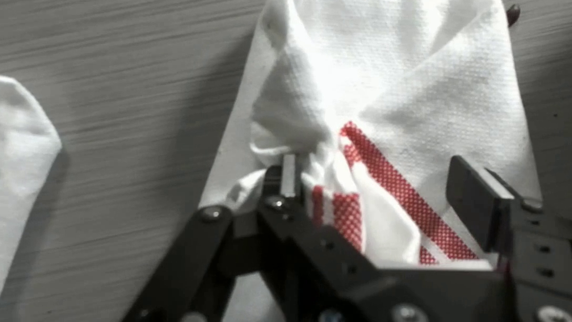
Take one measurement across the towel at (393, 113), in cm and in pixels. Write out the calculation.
Real size ~ 13.2 cm
Edges: (245, 67), (533, 158)
Apparent size = sqrt((533 - 245)**2 + (158 - 67)**2) = 302 px
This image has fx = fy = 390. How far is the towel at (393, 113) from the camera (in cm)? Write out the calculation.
Depth = focal length * real size / apparent size = 390 * 13.2 / 302 = 17.0 cm
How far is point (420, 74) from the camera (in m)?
0.160
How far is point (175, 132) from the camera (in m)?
0.178
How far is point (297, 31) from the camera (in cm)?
13.9
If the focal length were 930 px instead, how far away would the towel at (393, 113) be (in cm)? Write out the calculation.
Depth = focal length * real size / apparent size = 930 * 13.2 / 302 = 40.6 cm
